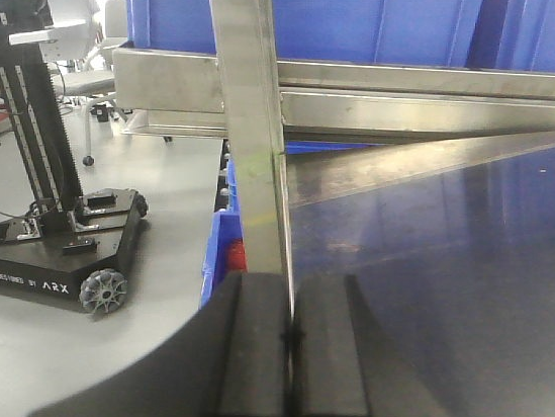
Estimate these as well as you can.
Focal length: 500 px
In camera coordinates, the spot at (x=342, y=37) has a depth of 63.7 centimetres.
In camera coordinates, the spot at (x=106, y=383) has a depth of 7.5 centimetres.
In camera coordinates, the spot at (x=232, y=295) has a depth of 10.3 centimetres.
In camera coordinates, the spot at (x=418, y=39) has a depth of 64.8 centimetres.
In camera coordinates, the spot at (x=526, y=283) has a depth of 35.5 centimetres.
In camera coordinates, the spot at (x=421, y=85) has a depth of 62.1 centimetres.
